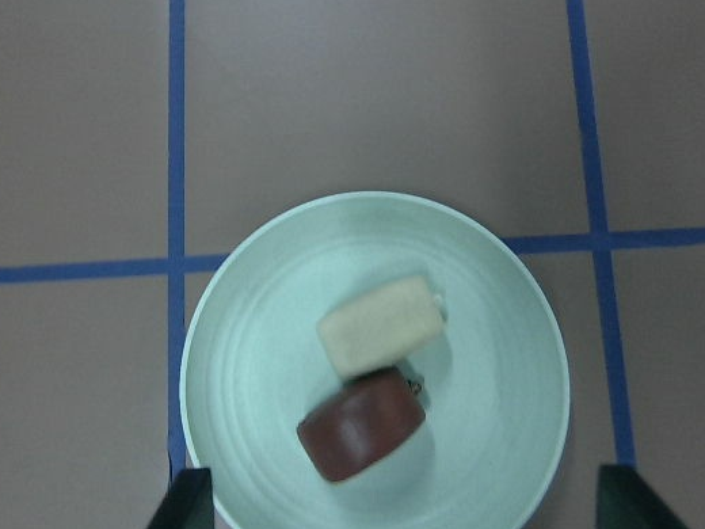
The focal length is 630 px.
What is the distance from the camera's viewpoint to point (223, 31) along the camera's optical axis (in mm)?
380

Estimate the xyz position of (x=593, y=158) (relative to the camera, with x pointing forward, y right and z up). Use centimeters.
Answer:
(35.6, 13.7, 6.1)

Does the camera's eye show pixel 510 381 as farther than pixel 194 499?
Yes

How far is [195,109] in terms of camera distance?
37.4cm

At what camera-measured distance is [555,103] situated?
36.1 centimetres

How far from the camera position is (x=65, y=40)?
0.385 metres

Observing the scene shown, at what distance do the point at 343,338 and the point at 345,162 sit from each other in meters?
0.105

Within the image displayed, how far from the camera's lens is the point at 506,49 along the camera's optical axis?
1.204 feet

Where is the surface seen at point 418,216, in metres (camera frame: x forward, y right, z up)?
(0.338, 0.036, 0.026)

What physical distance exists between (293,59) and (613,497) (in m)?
0.308

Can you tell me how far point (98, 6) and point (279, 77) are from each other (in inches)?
4.93

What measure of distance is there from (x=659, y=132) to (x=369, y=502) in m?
0.263

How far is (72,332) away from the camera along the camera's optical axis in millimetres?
361

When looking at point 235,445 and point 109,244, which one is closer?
point 235,445

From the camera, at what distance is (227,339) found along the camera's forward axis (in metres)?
0.347

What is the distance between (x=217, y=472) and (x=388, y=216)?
0.533 feet

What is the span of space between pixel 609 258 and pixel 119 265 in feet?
0.913

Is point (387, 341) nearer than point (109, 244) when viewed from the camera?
Yes

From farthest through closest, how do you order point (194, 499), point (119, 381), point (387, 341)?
1. point (119, 381)
2. point (387, 341)
3. point (194, 499)

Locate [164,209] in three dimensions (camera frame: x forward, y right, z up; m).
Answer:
(0.367, -0.110, 0.032)

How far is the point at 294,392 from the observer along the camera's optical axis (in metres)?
0.347

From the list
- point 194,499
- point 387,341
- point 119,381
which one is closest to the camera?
point 194,499

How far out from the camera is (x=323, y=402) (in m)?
0.346
